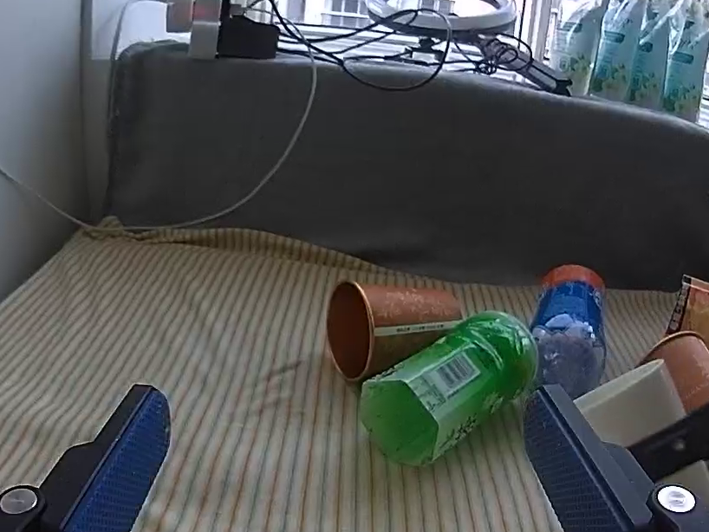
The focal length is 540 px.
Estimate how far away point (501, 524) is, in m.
0.263
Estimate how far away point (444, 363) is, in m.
0.305
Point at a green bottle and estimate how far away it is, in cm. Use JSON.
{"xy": [417, 408], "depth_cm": 28.3}
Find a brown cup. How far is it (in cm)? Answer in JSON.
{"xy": [379, 327], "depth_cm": 34.8}
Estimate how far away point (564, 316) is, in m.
0.366
